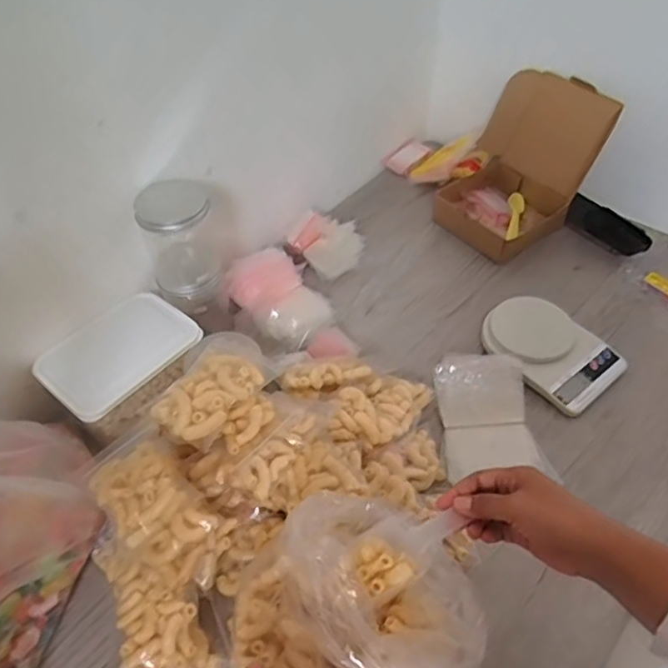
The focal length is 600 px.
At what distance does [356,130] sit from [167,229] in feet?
2.146

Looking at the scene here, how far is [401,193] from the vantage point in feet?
3.620

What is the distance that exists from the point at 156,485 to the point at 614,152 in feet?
2.969

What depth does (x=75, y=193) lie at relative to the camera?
740 millimetres

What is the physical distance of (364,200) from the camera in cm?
108.8

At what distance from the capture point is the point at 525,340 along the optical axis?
2.758 ft

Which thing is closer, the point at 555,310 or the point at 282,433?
the point at 282,433

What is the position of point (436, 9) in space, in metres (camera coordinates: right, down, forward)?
(0.166, -0.524, 0.988)

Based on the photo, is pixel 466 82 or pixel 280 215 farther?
pixel 466 82

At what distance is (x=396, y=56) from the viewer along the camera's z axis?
109.8 centimetres

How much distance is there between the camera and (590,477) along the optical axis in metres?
0.721

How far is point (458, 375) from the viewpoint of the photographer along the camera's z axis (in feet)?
2.607

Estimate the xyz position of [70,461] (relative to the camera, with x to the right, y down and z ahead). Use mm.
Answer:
(-286, 138, 645)

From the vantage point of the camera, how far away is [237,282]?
34.55 inches

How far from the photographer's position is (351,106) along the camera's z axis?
1213 mm

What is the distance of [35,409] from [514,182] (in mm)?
839

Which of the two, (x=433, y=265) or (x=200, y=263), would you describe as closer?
(x=200, y=263)

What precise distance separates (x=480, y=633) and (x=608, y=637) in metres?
0.237

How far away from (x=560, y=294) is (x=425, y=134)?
45.5 cm

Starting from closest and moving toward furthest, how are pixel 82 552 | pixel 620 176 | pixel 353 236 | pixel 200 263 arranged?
1. pixel 82 552
2. pixel 200 263
3. pixel 353 236
4. pixel 620 176

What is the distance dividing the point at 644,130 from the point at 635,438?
0.513 meters

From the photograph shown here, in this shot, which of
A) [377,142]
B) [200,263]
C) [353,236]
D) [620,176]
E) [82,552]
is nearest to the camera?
[82,552]

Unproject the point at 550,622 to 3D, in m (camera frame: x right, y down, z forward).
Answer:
(0.222, 0.297, 0.619)
